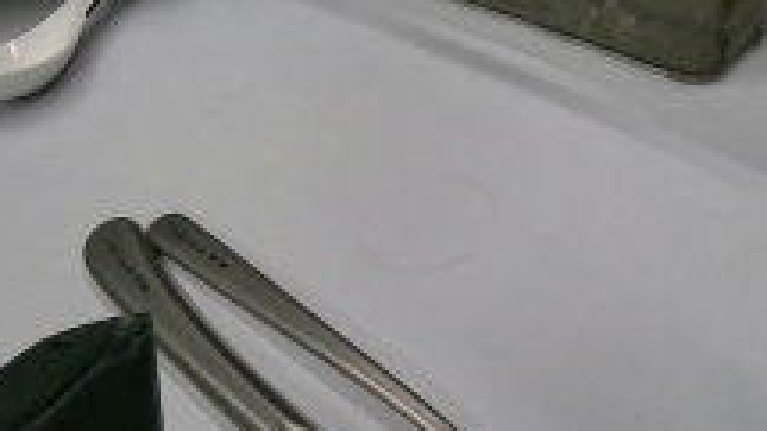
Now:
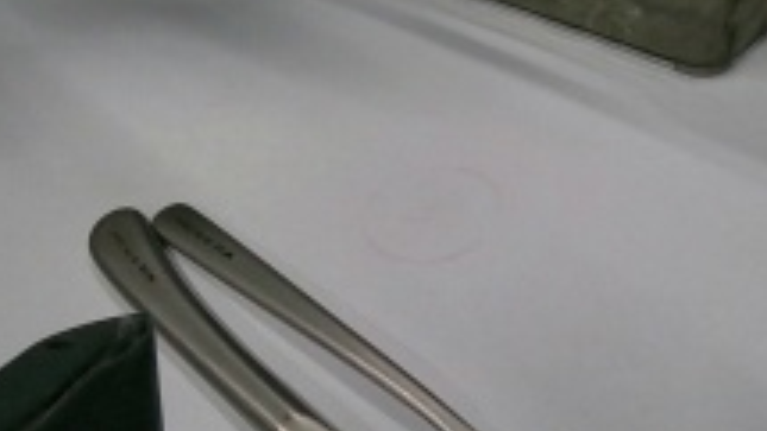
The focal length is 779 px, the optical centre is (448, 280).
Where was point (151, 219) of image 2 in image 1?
[146, 229]
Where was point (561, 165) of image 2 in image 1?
[555, 173]
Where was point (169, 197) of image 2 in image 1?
[163, 207]
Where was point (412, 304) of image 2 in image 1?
[406, 313]
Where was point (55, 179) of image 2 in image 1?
[49, 189]
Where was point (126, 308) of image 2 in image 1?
[122, 313]
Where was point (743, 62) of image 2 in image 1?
[736, 69]
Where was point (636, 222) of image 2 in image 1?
[630, 230]
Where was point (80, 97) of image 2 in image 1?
[74, 107]
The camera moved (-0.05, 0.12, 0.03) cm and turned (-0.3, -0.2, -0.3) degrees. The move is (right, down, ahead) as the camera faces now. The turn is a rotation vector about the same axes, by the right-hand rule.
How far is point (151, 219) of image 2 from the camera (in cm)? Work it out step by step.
Same point in image 1: (146, 229)
Lens distortion: small
Corrected for the turn = (146, 229) rotated by (0.3, 0.2, 0.3) degrees = (149, 223)
Disparity in y = 223 - 219 = 4 px, too small to triangulate
Depth ≈ 23.3 cm
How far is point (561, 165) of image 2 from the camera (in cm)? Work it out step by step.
Same point in image 1: (555, 173)
Lens distortion: small
Corrected for the turn = (555, 173) rotated by (0.3, 0.2, 0.3) degrees = (558, 169)
Disparity in y = 169 - 165 = 4 px, too small to triangulate
Depth ≈ 22.3 cm
